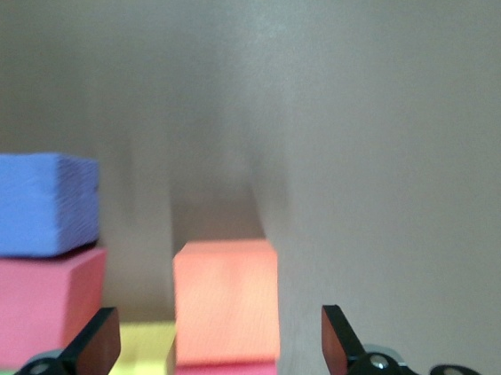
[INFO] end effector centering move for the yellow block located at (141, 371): Left by 4.5 centimetres, then down by 4.6 centimetres
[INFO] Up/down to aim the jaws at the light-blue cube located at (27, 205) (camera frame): Up
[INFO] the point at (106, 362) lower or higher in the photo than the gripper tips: Lower
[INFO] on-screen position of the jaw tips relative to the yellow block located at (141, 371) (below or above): Above
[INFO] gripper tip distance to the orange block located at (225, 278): 2.4 centimetres
